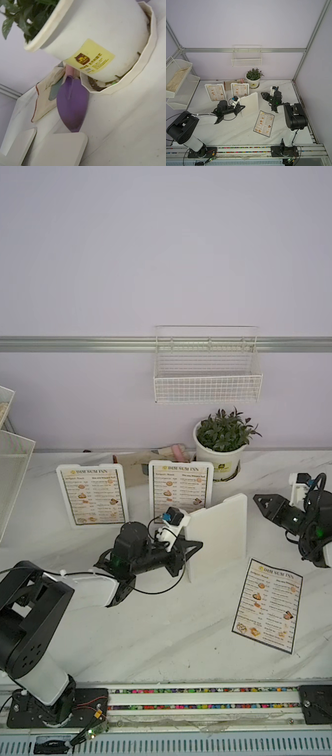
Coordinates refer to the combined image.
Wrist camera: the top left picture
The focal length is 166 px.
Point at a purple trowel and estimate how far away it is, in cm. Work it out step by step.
Pixel: (72, 103)
Endpoints: (64, 124), (79, 79)
Span in the image = sqrt((79 - 64)^2 + (124 - 79)^2) = 47 px
True span: about 8.8 cm
Distance = focal length * true span / span in the image = 166 * 8.8 / 47 = 31.1 cm
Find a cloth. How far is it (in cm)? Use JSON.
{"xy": [47, 95], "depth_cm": 48.1}
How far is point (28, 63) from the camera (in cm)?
59.1
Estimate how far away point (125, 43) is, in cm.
22.8
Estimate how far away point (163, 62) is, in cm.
22.0
